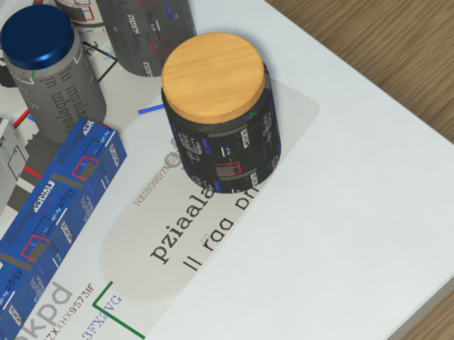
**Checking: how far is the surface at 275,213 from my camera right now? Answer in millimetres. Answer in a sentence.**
From the viewpoint of this photo, the surface at 275,213 is 945 millimetres away.

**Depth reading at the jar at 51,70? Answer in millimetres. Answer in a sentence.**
The camera is separated from the jar at 51,70 by 918 millimetres.

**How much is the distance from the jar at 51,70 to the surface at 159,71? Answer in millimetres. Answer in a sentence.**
The estimated distance from the surface at 159,71 to the jar at 51,70 is 134 millimetres.

